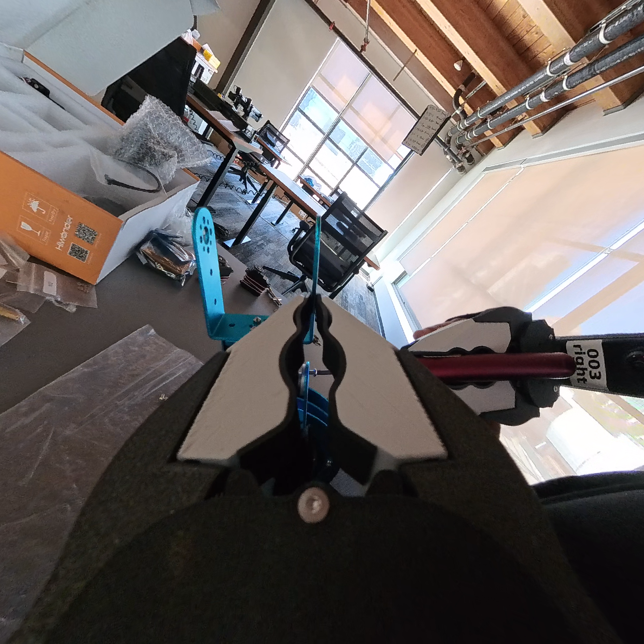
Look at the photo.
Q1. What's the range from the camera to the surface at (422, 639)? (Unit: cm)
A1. The depth is 3.8 cm.

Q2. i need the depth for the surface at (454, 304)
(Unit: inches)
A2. About 116.0 in from the camera.

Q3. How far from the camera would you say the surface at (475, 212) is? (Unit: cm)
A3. The surface at (475, 212) sits about 401.0 cm away.

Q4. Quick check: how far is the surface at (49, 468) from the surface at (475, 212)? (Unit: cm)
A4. About 476.6 cm, straight-line.

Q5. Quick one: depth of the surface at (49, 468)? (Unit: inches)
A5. About 7.3 in from the camera.

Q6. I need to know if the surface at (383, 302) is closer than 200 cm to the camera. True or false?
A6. false

